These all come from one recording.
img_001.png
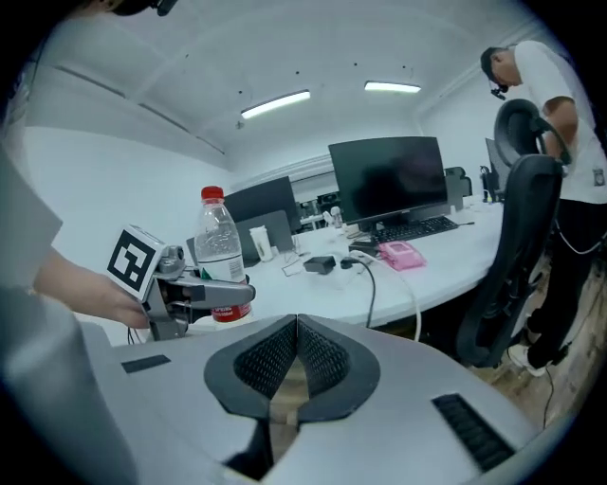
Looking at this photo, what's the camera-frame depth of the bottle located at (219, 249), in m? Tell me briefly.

Looks like 0.17 m.

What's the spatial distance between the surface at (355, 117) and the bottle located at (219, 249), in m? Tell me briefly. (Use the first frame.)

3.97 m or so.

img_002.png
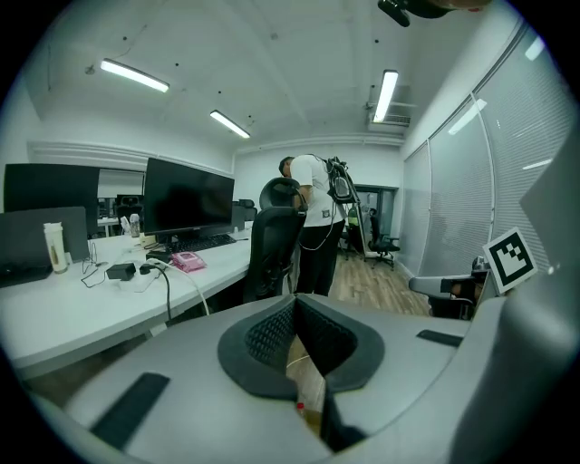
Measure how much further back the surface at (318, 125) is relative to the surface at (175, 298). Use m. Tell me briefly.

2.82 m more distance.

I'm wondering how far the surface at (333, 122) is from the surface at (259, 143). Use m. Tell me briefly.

approx 2.18 m

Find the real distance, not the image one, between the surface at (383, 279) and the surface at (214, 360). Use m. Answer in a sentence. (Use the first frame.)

The distance is about 0.38 m.

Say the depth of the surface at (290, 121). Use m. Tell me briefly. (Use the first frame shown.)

About 2.70 m from the camera.

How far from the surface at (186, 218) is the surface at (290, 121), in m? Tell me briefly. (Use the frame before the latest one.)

approx 2.98 m

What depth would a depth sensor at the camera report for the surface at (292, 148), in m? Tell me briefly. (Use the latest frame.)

Approximately 3.42 m.

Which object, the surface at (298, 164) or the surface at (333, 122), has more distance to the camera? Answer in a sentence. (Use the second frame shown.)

The surface at (333, 122) is farther.

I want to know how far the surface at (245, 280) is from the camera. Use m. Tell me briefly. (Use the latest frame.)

0.60 m, roughly.

